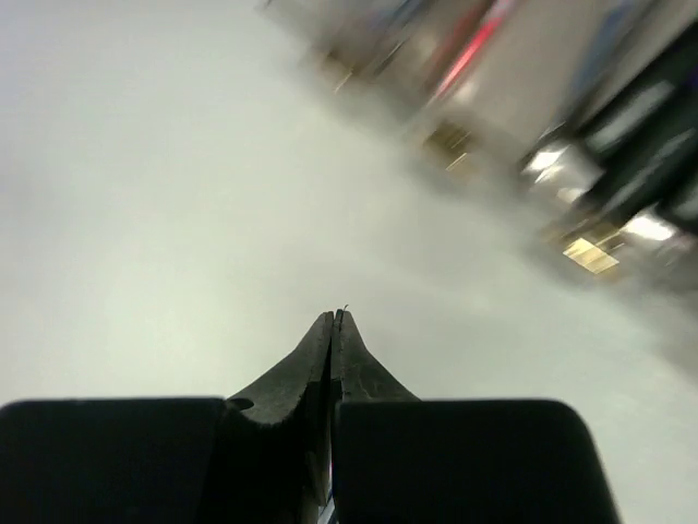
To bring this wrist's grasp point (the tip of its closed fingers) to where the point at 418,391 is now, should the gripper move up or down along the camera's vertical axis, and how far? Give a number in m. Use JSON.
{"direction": "down", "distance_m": 0.052}

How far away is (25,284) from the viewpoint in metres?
0.376

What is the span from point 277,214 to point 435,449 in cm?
26.0

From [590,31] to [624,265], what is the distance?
0.392ft

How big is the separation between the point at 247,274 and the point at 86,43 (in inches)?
10.03

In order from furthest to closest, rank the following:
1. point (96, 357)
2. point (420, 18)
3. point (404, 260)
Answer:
point (96, 357) → point (404, 260) → point (420, 18)

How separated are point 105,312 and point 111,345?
26 millimetres

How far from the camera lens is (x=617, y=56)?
0.207 meters

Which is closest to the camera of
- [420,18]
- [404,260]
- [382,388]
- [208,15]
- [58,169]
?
[382,388]

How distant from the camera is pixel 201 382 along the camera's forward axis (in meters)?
0.300

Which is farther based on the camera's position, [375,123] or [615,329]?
[375,123]

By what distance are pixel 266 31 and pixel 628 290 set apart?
0.270 m

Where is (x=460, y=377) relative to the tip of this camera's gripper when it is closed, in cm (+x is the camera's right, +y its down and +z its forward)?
(6.5, 4.2, 8.5)

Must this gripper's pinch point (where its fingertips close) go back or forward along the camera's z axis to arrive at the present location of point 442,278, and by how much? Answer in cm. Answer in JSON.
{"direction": "forward", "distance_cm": 9.1}

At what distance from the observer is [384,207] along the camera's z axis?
254 millimetres

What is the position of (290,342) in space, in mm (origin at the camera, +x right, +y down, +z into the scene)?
(-38, 49, 274)

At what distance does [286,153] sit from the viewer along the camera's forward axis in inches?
11.06

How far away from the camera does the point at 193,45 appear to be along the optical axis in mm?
314

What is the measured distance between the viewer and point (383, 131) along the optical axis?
0.256m

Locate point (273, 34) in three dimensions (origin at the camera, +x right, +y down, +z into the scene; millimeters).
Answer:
(-52, -155, 288)

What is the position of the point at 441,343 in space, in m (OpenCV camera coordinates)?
(0.050, 0.043, 0.239)

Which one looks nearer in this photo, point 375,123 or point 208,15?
point 375,123

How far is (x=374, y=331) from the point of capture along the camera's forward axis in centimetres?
25.4

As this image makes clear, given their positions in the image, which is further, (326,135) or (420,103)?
(326,135)

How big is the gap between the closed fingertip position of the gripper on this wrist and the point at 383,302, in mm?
106

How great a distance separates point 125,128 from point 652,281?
366 millimetres

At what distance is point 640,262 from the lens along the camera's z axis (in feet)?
0.672
